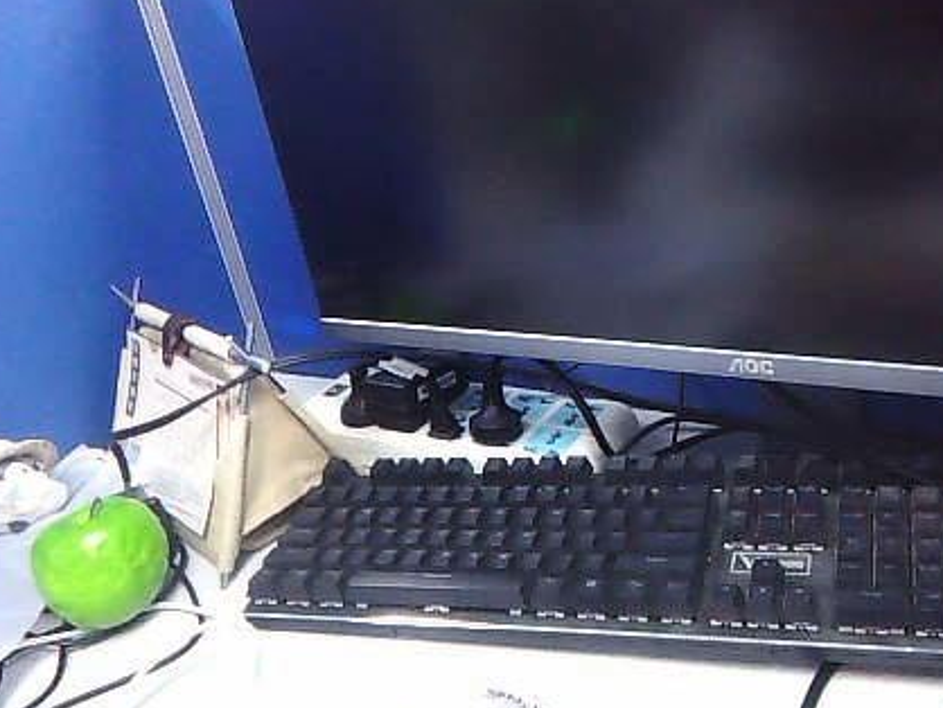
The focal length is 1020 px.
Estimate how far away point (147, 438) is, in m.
0.773
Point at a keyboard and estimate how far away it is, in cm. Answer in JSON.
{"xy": [792, 560], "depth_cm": 55.8}
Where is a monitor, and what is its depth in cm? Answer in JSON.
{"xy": [808, 86], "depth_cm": 46.3}
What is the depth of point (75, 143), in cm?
80.6
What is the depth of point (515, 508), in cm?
64.1
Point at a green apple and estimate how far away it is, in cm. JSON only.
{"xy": [102, 560], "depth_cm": 63.8}
